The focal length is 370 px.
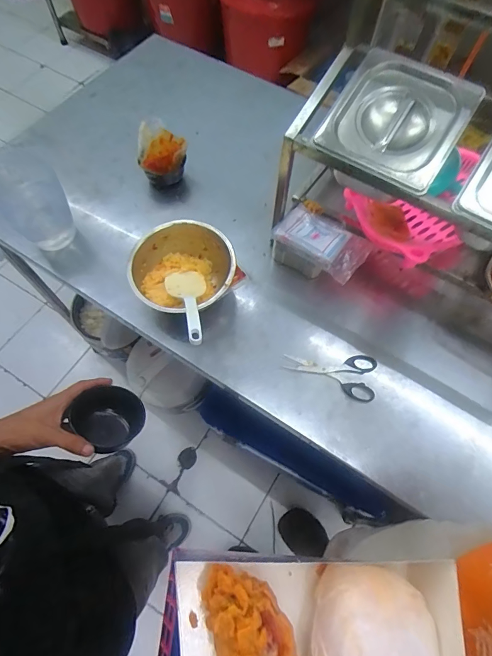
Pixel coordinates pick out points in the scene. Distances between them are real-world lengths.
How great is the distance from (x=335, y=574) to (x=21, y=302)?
167.6cm

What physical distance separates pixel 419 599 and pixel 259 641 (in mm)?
107

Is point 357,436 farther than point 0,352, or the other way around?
point 0,352

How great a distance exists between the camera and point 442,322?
727 millimetres

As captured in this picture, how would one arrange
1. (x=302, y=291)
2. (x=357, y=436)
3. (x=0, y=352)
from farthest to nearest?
(x=0, y=352) → (x=302, y=291) → (x=357, y=436)

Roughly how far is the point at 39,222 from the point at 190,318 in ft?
1.12

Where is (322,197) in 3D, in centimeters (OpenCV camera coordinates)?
(16.1, -27.4, 77.8)

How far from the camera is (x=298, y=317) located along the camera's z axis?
26.14 inches

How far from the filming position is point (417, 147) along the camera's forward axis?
484 mm

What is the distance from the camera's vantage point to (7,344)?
1.50 meters

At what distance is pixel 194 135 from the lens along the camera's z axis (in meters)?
0.82

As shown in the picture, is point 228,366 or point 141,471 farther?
point 141,471

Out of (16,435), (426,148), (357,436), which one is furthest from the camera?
(357,436)

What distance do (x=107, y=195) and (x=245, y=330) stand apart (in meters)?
0.41

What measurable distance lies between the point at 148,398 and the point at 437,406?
0.77 meters

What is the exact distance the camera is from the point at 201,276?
64.5 cm

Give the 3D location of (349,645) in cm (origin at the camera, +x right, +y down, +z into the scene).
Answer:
(5.9, 18.1, 21.2)

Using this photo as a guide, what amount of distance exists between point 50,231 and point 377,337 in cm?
62.2

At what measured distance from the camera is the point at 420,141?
1.589 feet

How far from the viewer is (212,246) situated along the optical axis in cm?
65.9

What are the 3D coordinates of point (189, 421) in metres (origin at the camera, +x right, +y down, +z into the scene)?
(-0.207, 0.344, 1.365)

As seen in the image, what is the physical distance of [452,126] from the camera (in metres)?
0.47

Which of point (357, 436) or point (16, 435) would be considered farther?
point (357, 436)
